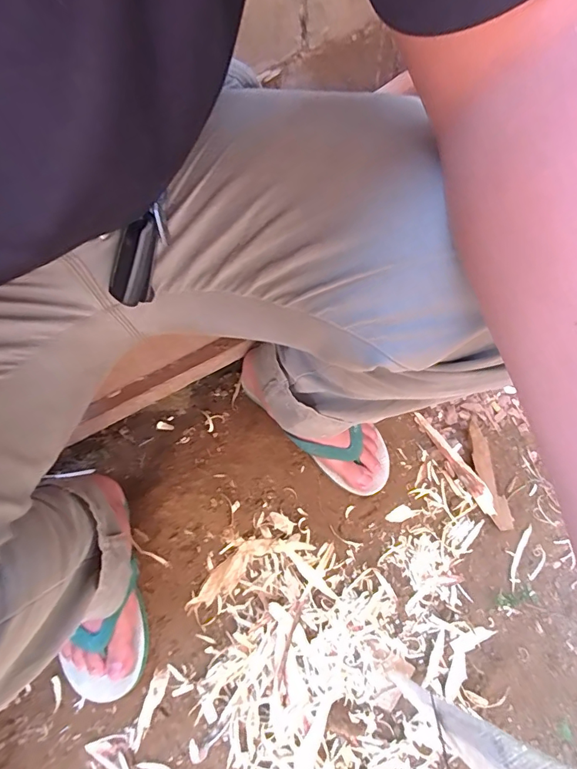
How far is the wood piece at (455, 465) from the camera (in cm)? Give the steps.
Edges: (418, 413), (495, 514)
Actual span ≈ 19.0 cm
Apparent span = √((495 − 418)² + (514 − 413)²) = 127 px
Focal length ≈ 460 px
Depth = focal length × actual span ÷ apparent span = 460 × 19.0 ÷ 127 = 68.8 cm
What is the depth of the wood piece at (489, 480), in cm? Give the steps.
Edges: (469, 422), (506, 531)
Actual span ≈ 16.8 cm
Apparent span = √((506 − 469)² + (531 − 422)²) = 115 px
Depth = focal length × actual span ÷ apparent span = 460 × 16.8 ÷ 115 = 67.2 cm
